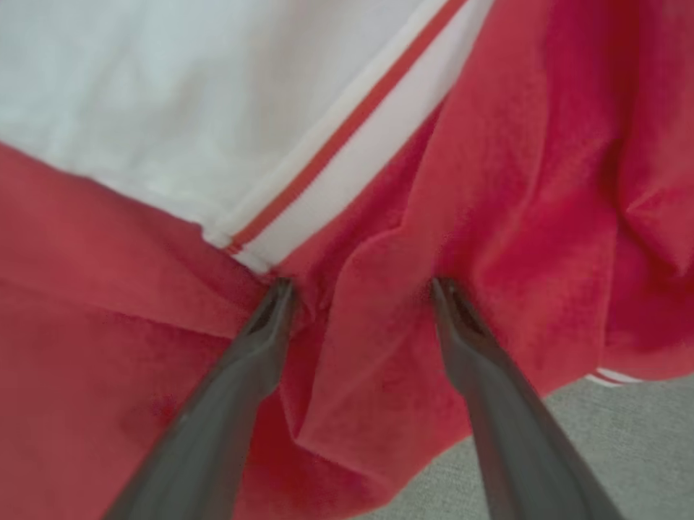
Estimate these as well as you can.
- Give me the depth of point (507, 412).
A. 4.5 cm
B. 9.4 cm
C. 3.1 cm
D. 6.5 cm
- D
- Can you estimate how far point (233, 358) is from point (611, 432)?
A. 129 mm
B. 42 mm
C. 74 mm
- A
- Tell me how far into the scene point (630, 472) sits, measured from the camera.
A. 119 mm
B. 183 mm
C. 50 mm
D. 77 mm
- A
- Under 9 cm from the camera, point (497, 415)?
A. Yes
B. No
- A
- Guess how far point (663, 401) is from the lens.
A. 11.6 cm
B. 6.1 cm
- A
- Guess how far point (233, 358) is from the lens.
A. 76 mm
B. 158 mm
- A
